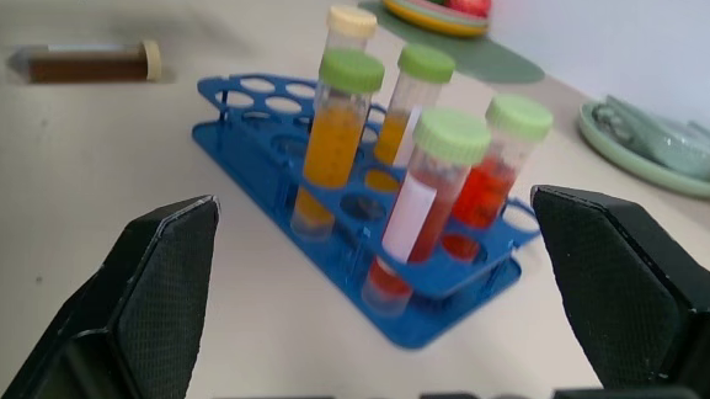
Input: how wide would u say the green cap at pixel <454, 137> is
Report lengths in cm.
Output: 3.2 cm
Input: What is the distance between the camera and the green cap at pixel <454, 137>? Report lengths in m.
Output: 0.212 m
